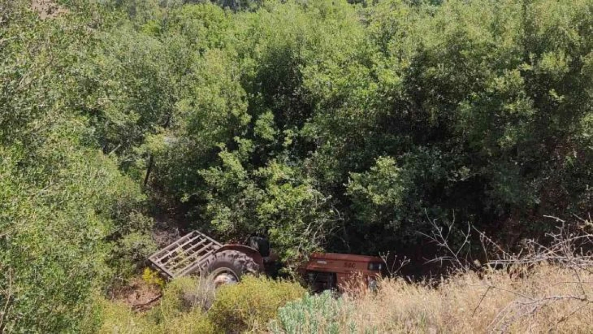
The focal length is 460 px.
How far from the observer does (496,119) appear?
926cm

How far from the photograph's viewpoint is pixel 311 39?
46.5 ft

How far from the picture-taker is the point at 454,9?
1102 cm

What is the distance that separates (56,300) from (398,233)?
745cm

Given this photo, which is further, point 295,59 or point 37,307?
point 295,59

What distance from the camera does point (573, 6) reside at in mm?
8461

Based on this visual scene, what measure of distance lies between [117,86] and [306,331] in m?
11.5

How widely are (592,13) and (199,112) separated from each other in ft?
35.0

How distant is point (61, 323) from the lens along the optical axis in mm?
6727

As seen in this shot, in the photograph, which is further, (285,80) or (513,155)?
(285,80)

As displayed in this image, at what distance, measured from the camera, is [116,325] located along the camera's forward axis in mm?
7895

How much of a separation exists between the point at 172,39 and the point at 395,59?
11263mm

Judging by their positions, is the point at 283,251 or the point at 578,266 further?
the point at 283,251

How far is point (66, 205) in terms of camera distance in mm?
7801

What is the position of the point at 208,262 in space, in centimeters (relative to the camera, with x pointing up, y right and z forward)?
(-228, -212, 1091)

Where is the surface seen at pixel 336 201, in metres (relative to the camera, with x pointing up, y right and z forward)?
(-0.90, 1.05, 11.85)

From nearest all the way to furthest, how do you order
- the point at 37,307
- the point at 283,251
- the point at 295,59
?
the point at 37,307 → the point at 283,251 → the point at 295,59

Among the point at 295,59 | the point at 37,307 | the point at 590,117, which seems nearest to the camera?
the point at 37,307

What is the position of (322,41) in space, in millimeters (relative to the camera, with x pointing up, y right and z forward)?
(3906, 823, 14172)

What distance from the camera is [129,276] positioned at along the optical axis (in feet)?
45.4

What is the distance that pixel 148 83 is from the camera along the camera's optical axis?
18281mm

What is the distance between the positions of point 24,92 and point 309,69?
7480mm

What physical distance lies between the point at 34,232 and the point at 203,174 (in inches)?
298
